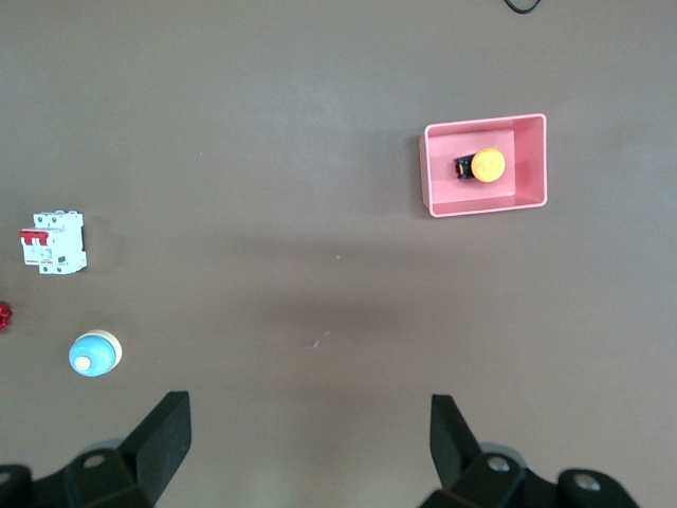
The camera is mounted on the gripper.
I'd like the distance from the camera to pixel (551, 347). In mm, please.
~609 mm.

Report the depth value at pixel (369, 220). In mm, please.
~566 mm.

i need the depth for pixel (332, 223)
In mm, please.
~566 mm.

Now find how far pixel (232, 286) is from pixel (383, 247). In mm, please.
~220 mm.

